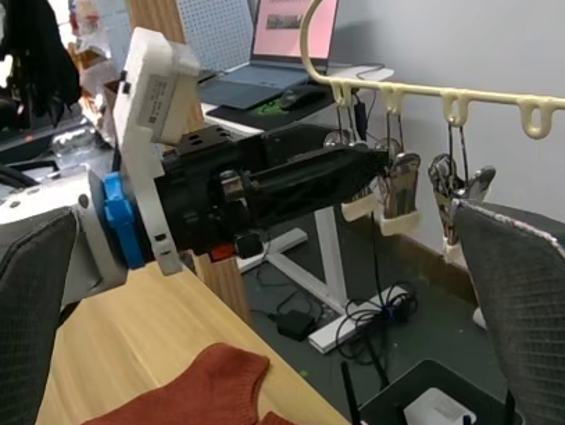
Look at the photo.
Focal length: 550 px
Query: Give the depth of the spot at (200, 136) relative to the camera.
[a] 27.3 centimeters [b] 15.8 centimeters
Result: [a] 27.3 centimeters
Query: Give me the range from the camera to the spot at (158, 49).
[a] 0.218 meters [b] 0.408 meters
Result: [a] 0.218 meters
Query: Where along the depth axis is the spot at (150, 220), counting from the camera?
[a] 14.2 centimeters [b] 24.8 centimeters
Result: [b] 24.8 centimeters
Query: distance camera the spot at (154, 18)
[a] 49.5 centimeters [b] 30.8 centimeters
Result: [a] 49.5 centimeters
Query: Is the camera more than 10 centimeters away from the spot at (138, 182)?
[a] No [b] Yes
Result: [b] Yes
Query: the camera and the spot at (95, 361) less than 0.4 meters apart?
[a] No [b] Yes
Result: [a] No
